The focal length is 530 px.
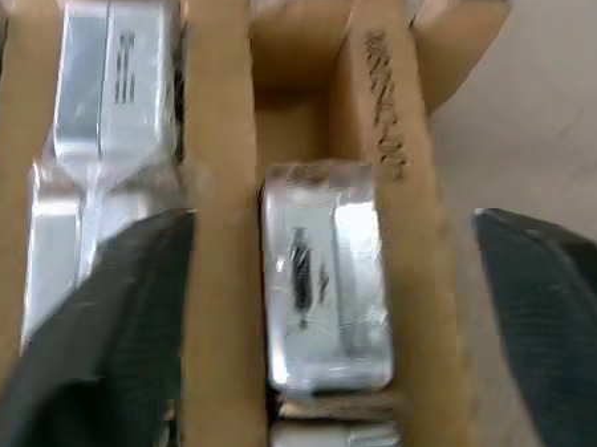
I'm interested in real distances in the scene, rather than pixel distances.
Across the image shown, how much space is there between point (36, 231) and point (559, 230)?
0.310 ft

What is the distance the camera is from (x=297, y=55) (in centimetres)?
14.7

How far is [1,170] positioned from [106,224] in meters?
0.03

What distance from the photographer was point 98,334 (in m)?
0.06

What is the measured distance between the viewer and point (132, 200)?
0.341 feet

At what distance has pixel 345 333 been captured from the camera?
95 mm

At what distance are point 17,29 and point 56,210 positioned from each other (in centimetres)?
5.5

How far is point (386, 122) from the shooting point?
12.8cm

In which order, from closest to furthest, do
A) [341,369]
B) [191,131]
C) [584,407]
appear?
1. [584,407]
2. [341,369]
3. [191,131]

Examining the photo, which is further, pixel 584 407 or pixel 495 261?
pixel 495 261

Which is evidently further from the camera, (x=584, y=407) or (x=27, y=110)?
(x=27, y=110)

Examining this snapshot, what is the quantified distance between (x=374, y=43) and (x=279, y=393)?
0.09 metres

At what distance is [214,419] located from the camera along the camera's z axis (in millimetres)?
102

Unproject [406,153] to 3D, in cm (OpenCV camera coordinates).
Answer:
(2.6, -1.7, 12.6)

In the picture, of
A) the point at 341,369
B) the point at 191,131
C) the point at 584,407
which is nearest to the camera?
the point at 584,407

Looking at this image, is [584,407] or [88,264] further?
[88,264]

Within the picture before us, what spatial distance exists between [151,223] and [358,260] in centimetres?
3.9

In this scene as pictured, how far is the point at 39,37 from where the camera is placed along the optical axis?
0.12 meters

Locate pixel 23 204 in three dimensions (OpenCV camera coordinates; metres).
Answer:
(-0.059, -0.004, 0.110)

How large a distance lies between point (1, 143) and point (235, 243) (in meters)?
0.06

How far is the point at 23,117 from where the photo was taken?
11.7 cm

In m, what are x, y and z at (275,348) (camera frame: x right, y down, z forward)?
(-0.004, 0.022, 0.094)

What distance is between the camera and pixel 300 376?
0.09 metres
